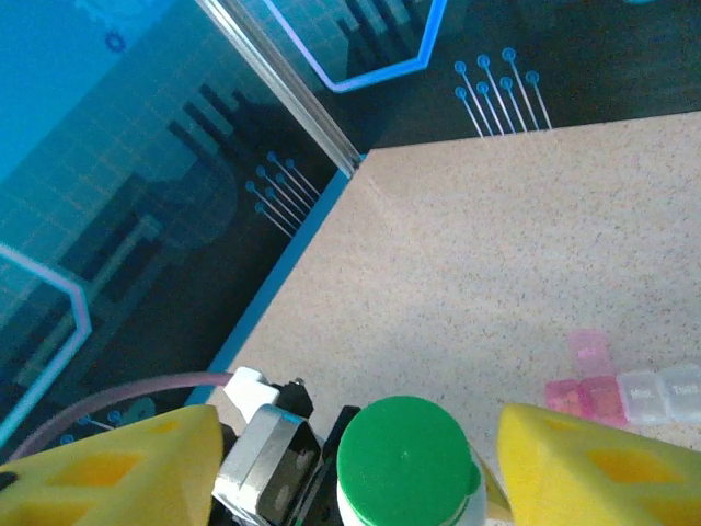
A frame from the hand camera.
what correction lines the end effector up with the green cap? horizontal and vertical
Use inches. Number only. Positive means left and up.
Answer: -0.6, -1.3
